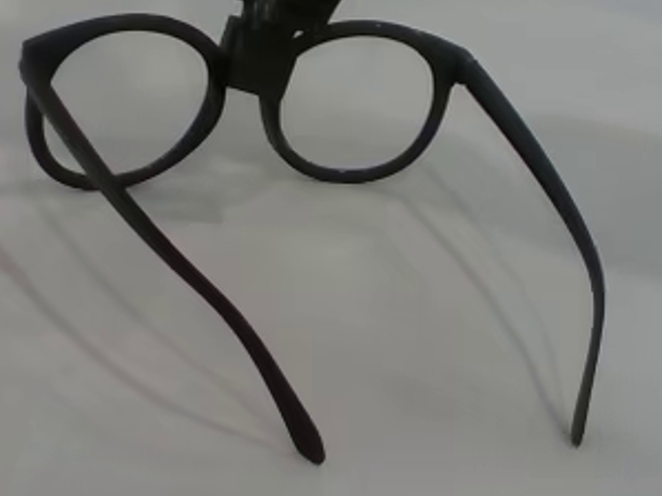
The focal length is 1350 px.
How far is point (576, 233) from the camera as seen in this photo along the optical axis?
436 millimetres

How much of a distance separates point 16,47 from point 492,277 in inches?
7.98

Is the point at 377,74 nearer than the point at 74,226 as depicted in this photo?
No

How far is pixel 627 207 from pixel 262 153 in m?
0.13

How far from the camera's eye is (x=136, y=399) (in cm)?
32.0

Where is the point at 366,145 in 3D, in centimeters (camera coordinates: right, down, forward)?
(1.2, -3.6, 47.5)

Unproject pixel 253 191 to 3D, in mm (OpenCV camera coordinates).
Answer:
(-25, -18, 428)

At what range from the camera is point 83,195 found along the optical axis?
15.90 inches

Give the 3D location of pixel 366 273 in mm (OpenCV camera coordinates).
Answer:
(10, 7, 394)

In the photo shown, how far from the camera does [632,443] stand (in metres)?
0.34

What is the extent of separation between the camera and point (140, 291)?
0.36 m

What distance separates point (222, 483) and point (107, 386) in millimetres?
42

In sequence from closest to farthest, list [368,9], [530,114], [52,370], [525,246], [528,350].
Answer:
[52,370]
[528,350]
[525,246]
[530,114]
[368,9]

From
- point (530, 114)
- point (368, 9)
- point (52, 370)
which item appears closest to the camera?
point (52, 370)

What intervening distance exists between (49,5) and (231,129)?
11.8cm

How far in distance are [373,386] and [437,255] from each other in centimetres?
7.9

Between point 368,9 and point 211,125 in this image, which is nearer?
point 211,125

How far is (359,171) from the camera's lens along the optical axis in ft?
1.48

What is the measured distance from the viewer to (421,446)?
32.5 cm

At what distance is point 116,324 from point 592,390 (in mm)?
127

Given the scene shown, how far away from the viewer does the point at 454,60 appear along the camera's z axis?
16.15 inches

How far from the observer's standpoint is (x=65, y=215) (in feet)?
1.28

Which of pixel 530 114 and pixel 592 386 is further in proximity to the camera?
pixel 530 114
